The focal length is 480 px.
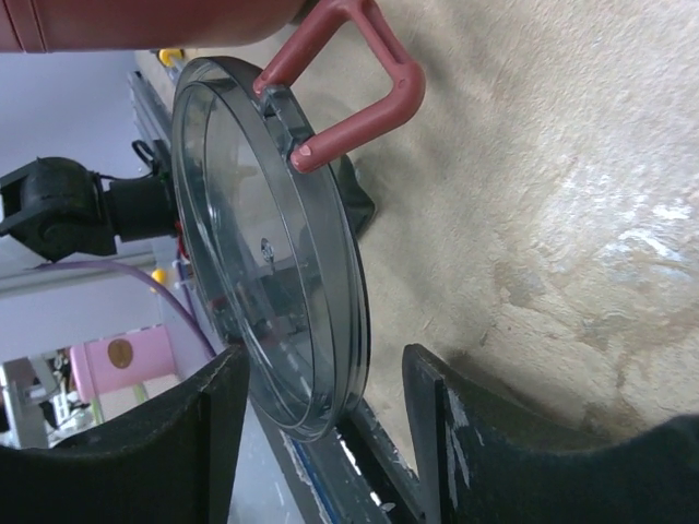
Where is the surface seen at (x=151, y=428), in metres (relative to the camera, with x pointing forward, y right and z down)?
(0.075, -0.032, 0.027)

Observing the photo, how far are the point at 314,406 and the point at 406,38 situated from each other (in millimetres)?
115

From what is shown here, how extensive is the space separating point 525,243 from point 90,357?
2.802 feet

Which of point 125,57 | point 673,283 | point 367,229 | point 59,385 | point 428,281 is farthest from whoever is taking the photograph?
point 59,385

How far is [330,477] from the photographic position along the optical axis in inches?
10.43

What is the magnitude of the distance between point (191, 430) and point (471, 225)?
0.09m

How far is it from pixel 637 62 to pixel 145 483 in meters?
0.10

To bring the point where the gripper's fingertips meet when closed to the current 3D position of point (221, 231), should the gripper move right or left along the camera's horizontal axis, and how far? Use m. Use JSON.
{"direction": "left", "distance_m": 0.053}

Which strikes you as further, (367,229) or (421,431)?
(367,229)

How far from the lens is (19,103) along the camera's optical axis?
24.34 inches

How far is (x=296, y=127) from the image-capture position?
120 mm

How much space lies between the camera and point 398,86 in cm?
10.6

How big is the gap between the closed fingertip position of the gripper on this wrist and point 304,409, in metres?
0.04

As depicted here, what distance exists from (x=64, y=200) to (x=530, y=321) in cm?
40.6

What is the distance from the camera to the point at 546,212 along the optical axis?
10.8 centimetres

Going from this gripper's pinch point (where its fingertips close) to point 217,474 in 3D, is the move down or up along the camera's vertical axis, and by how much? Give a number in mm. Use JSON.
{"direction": "down", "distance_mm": 17}

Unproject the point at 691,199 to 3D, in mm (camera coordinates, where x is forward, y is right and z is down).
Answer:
(82, 58, -11)

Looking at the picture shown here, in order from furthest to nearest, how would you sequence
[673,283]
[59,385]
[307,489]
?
[59,385] → [307,489] → [673,283]

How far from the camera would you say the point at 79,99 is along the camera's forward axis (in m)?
0.66

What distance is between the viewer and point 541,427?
0.08m

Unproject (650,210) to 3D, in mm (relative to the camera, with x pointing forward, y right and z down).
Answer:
(88, 55, -9)

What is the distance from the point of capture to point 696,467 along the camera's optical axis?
0.04 metres

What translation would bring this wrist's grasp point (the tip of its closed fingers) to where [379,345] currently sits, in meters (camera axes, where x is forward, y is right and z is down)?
(0.043, 0.019, 0.005)

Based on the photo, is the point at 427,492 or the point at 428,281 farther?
the point at 428,281

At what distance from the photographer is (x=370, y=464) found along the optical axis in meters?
0.22
